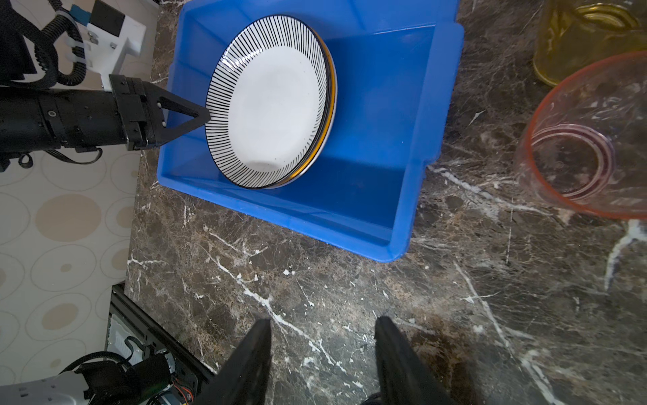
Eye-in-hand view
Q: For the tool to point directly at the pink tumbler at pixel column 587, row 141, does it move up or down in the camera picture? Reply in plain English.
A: Up, toward the pink tumbler at pixel column 587, row 141.
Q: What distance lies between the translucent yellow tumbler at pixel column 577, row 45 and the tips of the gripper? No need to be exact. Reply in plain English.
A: 227 mm from the fingertips.
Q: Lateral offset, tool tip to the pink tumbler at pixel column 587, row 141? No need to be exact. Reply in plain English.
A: That's 224 mm to the right.
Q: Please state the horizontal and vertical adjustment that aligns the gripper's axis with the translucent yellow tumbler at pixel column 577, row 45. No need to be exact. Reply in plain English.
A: Move the gripper 167 mm to the right and 106 mm up.
